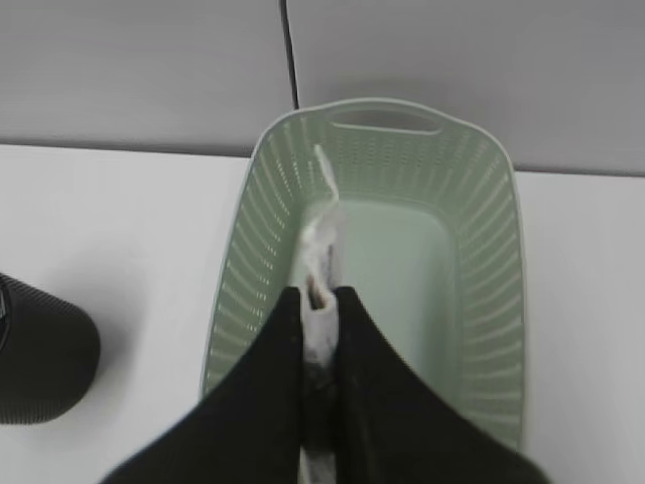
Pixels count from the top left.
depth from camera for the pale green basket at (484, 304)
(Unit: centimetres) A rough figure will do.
Close to 32 centimetres.
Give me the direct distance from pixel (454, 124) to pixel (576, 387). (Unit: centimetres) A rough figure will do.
About 18 centimetres.
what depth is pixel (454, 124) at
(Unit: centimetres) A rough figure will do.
It's about 32 centimetres away.
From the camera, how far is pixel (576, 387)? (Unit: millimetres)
It's 305 millimetres away.
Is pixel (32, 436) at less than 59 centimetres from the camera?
yes
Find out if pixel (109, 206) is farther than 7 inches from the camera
yes
